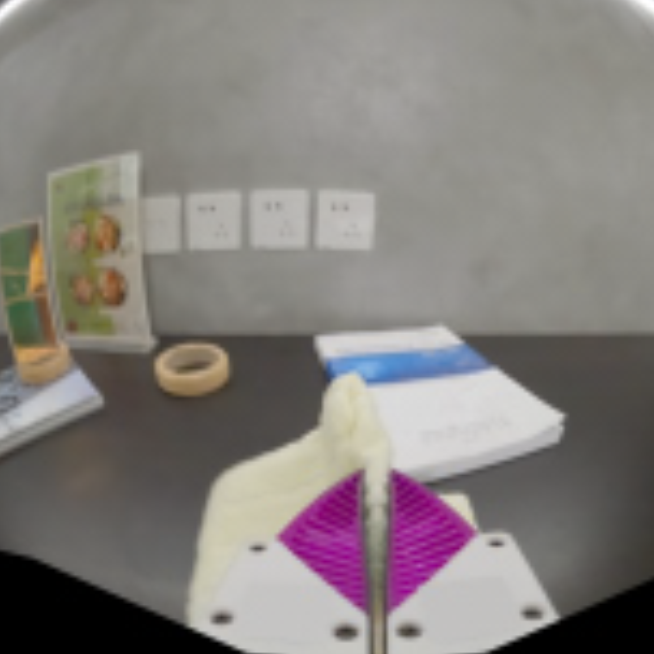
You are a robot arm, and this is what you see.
Input: which is deeper point (466, 621) or point (651, 131)
Tell me briefly.
Output: Point (651, 131), by depth.
Input: Compared with point (522, 397), is point (419, 174) closer to the camera?
Output: no
Input: From this vantage point, how far off is point (75, 350)? Answer in a sentence.
Output: The camera is 555 mm from point (75, 350).
